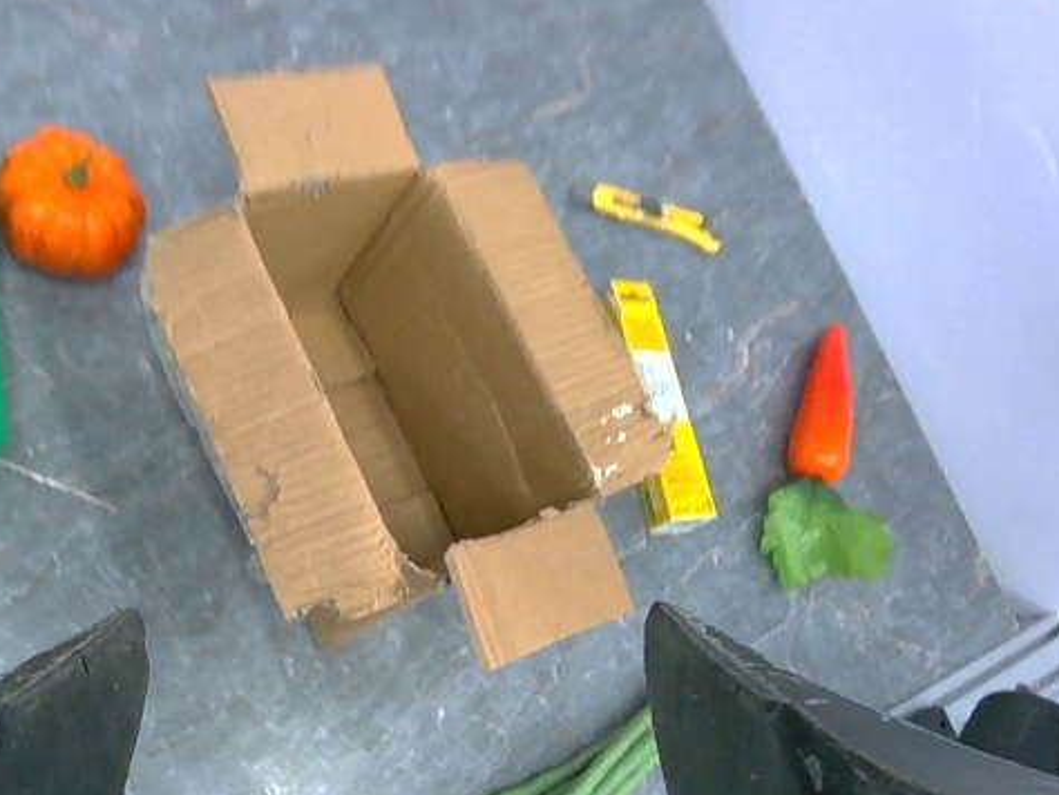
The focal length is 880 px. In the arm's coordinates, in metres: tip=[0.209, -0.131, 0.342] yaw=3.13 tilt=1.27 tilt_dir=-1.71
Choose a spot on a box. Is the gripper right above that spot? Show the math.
Box: pixel (401, 369)
Spot straight below the gripper: (143, 784)
Offset right in the image ≈ 0.122 m
Offset up in the image ≈ 0.242 m
Image right, in the arm's axes = (cos(yaw), sin(yaw)) = (cos(3.13), sin(3.13)) = (-1.000, 0.012)
Image up, in the arm's axes = (-sin(yaw), cos(yaw)) = (-0.012, -1.000)
Move = offset right × image right + offset up × image up = 0.122 × (-1.000, 0.012) + 0.242 × (-0.012, -1.000) = (-0.125, -0.241) m
Goal = tip + move = (0.209, -0.131) + (-0.125, -0.241) = (0.084, -0.372) m
Distance to move = √((-0.125)² + (-0.241)²) = 0.271 m
Lined up (within 0.02 m)? 0.271 ≥ 0.02, so no
